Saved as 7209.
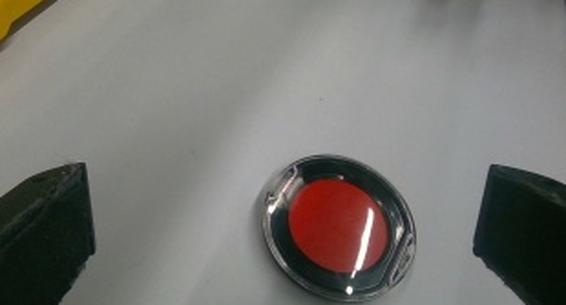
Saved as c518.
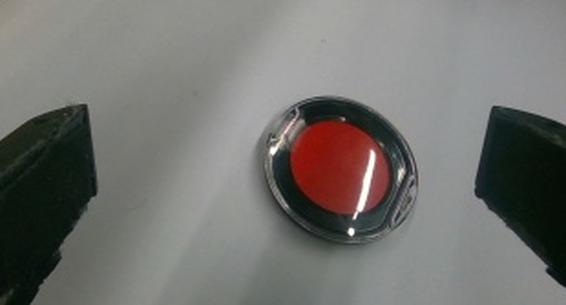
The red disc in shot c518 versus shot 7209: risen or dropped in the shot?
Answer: risen
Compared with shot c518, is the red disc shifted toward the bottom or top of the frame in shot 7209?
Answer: bottom
